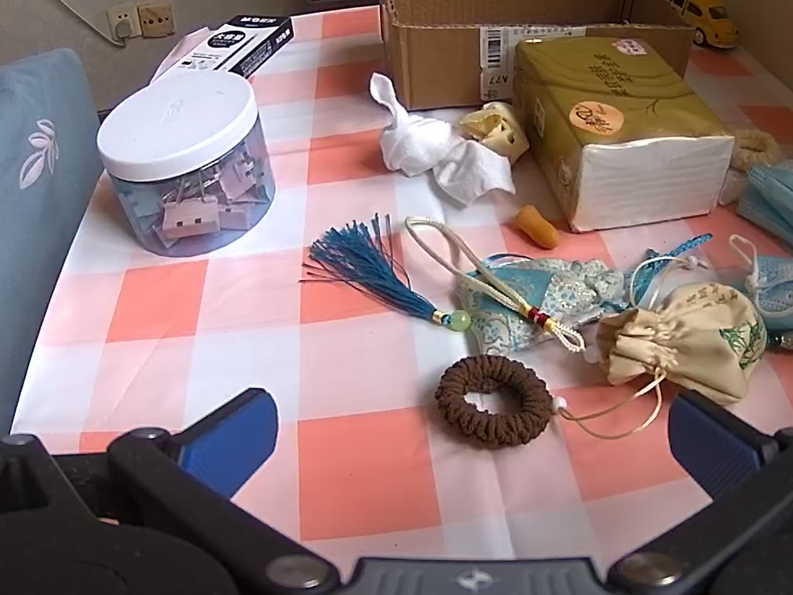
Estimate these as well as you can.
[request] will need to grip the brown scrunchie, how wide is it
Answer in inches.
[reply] approx. 1.9 inches
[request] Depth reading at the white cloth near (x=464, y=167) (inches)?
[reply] approx. 13.6 inches
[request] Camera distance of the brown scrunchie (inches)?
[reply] approx. 10.0 inches
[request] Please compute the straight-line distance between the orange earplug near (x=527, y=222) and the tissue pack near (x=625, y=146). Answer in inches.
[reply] approx. 2.7 inches
